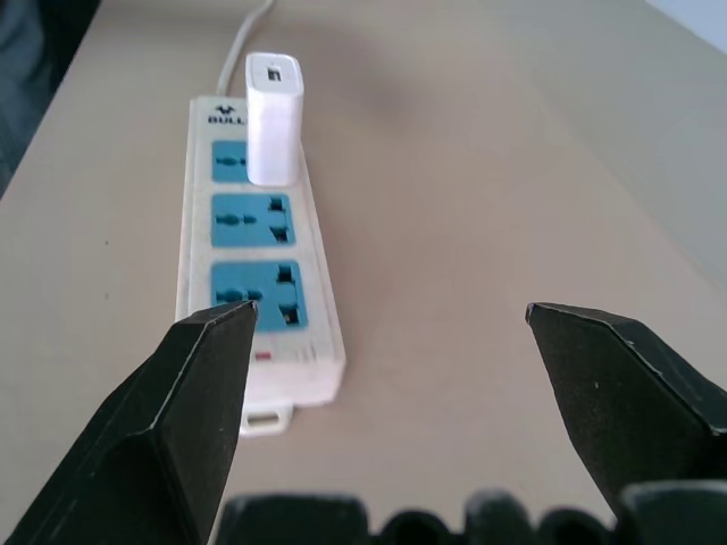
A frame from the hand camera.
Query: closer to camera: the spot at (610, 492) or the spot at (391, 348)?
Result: the spot at (610, 492)
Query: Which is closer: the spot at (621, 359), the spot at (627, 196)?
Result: the spot at (621, 359)
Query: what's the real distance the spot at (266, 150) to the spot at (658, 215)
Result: approximately 28.6 centimetres
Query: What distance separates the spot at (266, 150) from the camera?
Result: approximately 20.4 centimetres
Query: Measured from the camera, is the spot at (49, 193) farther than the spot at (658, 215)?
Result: no
